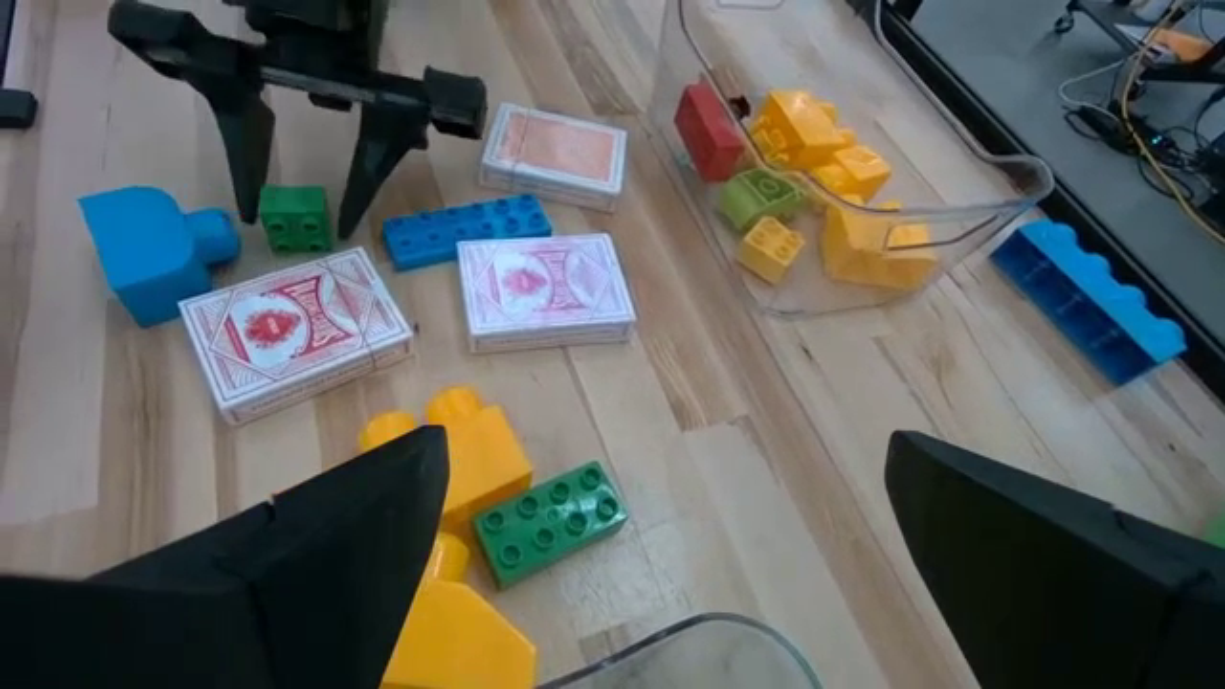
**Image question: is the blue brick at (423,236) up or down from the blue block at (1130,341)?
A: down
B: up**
B

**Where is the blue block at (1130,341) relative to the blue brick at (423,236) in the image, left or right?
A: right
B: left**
A

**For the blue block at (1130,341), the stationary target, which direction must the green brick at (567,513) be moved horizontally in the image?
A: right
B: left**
A

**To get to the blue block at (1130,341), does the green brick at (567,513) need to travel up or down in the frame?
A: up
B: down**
A

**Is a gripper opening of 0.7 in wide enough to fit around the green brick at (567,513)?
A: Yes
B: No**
B

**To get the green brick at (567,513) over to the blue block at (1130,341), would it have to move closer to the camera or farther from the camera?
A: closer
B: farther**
B

